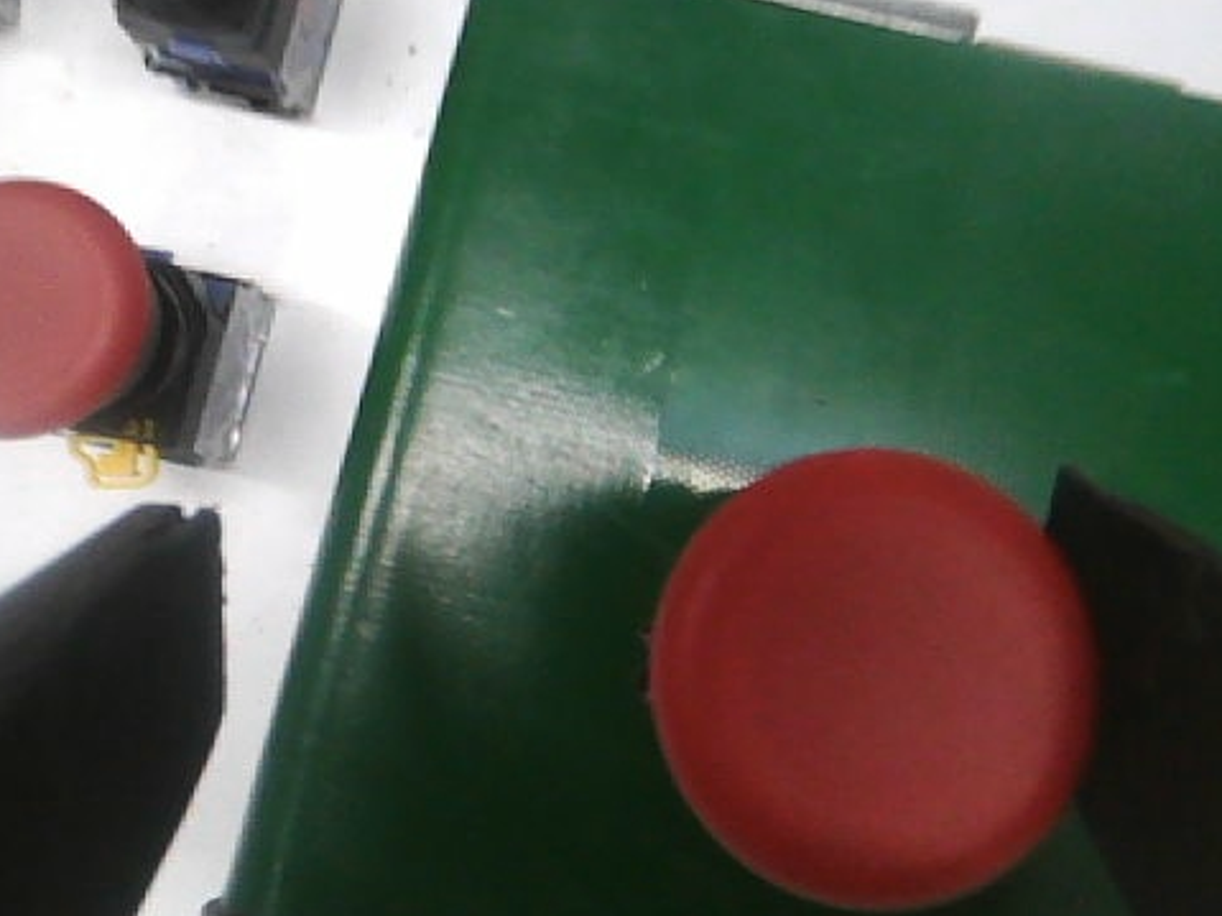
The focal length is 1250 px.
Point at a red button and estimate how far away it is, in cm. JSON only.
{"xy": [876, 674], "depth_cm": 10.0}
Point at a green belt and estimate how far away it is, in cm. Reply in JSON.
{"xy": [835, 248], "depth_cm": 18.9}
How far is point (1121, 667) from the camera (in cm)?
9.8
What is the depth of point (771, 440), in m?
0.185
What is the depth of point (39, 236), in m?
0.183
